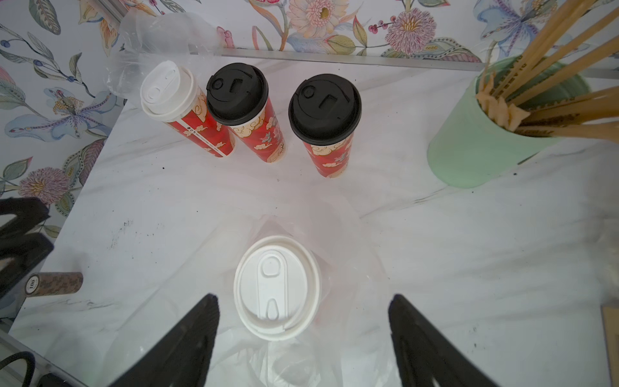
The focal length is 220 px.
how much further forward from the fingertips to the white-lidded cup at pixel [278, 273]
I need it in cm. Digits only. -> 8.7
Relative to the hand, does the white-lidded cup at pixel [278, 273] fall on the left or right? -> left
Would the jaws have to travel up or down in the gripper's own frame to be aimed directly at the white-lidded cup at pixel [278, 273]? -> down
